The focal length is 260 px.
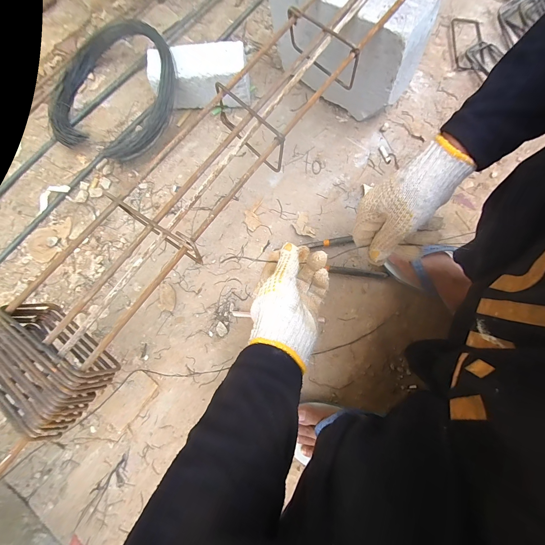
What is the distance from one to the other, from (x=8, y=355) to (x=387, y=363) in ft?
1.806

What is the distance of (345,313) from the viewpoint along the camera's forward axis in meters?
0.506

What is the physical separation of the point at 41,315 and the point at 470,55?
96.8 centimetres

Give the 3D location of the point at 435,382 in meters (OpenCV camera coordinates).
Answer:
(0.196, 0.132, 0.318)

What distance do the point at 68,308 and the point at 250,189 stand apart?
43.4 centimetres

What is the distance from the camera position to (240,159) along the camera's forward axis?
0.586m

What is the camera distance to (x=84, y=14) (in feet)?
2.186

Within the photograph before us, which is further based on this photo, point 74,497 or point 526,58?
point 74,497

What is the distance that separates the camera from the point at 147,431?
0.465 meters

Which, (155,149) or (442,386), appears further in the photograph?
(155,149)

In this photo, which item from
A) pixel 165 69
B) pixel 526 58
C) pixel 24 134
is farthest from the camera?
pixel 24 134

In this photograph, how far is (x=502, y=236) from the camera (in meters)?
0.235

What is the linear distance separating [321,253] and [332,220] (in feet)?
0.871

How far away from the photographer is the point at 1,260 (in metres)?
0.541

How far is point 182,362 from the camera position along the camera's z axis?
1.614 feet

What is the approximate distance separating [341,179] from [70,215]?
1.910 ft

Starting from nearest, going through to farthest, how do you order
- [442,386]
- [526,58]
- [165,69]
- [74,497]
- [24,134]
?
[526,58] < [442,386] < [74,497] < [165,69] < [24,134]

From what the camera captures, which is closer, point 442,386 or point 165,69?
point 442,386

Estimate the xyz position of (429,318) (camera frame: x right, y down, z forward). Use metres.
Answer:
(0.296, 0.087, 0.499)

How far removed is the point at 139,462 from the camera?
1.484ft

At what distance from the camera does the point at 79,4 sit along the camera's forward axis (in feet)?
2.156

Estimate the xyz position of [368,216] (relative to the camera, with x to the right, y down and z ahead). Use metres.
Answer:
(0.110, -0.063, 0.302)

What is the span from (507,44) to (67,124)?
1.002 meters
